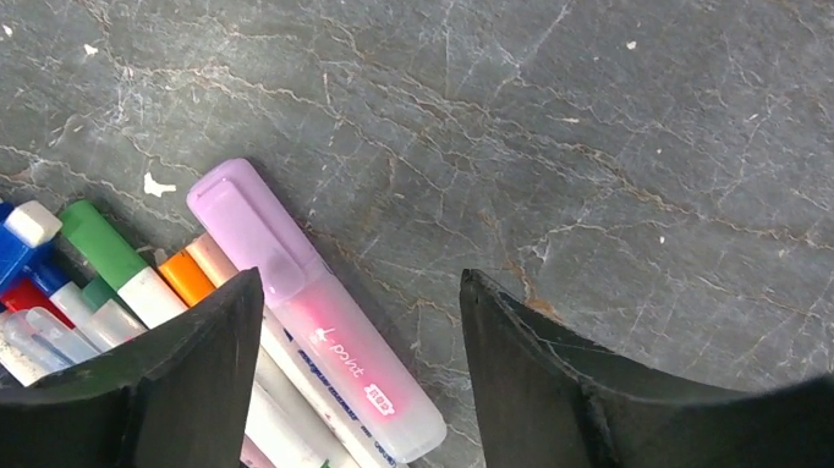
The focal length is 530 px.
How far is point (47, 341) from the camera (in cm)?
16.7
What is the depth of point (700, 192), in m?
0.167
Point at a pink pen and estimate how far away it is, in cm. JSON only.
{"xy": [234, 205], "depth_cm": 15.6}
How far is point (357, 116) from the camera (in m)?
0.165
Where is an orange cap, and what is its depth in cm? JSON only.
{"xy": [180, 270], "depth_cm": 16.8}
